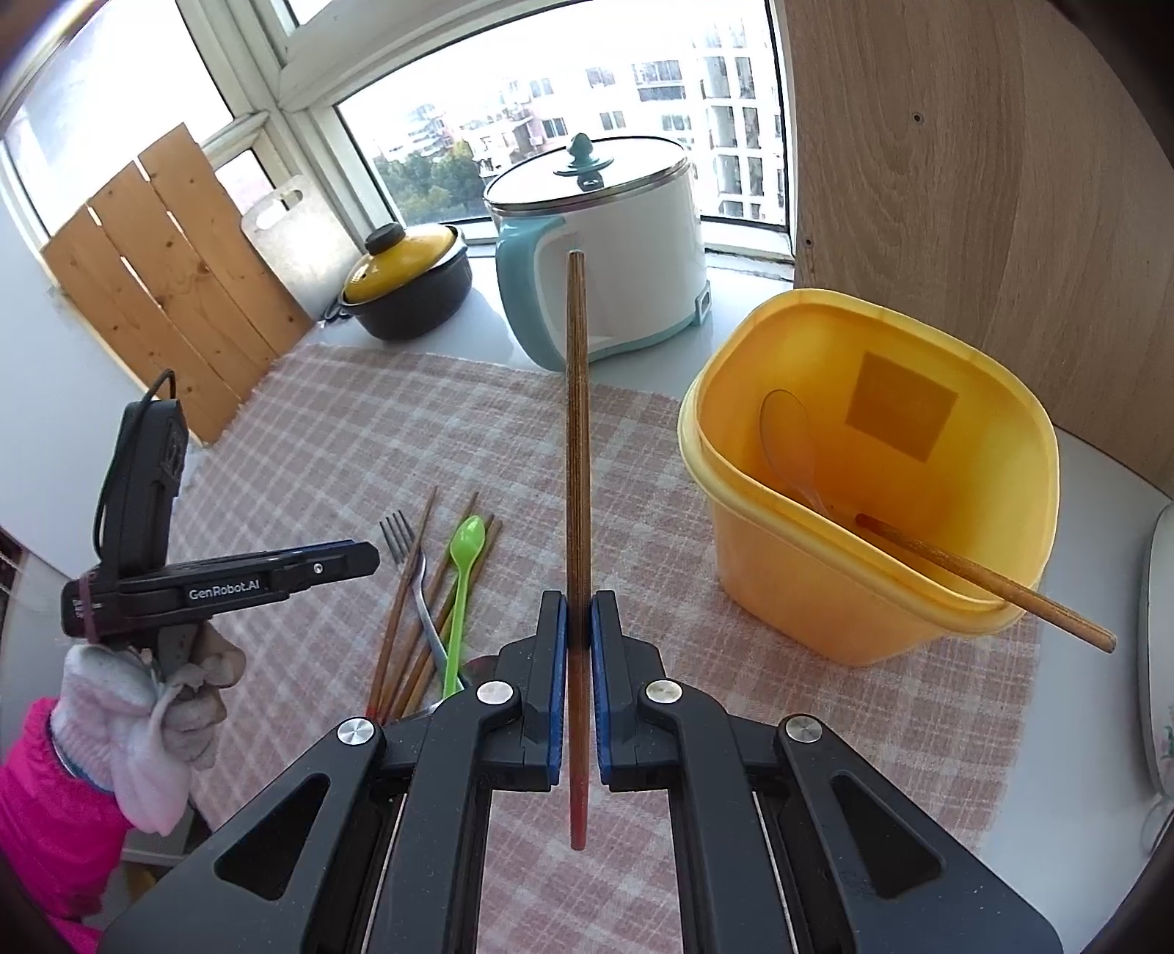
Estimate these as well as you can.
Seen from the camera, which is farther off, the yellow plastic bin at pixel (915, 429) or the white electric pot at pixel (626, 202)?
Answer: white electric pot
